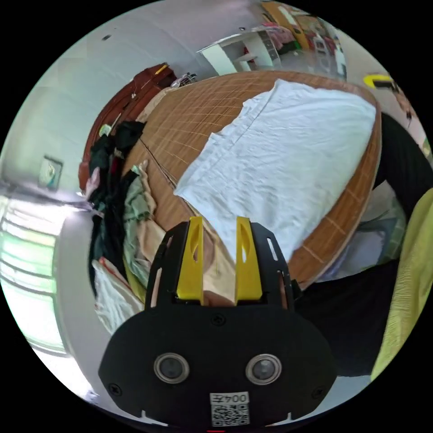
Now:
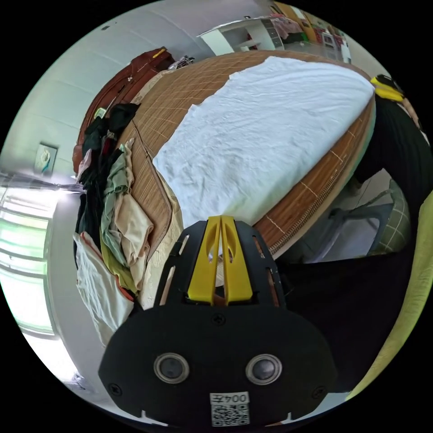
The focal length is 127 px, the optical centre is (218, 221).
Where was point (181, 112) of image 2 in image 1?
[201, 138]
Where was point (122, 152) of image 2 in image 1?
[137, 175]
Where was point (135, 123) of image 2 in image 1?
[144, 143]
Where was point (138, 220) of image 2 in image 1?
hidden
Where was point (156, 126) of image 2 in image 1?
[174, 150]
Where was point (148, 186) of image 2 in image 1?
[177, 214]
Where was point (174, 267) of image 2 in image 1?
on the gripper
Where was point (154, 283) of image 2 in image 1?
hidden
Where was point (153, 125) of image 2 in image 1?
[169, 148]
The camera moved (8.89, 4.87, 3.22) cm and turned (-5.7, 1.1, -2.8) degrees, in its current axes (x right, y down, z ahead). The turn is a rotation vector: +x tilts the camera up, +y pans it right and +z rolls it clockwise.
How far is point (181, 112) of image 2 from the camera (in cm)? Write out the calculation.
In image 1: (201, 138)
Lens distortion: too large to triangulate
Depth by eye ≈ 37.0 cm
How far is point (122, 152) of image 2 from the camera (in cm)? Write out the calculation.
In image 1: (137, 175)
Lens distortion: too large to triangulate
Depth by eye ≈ 52.6 cm
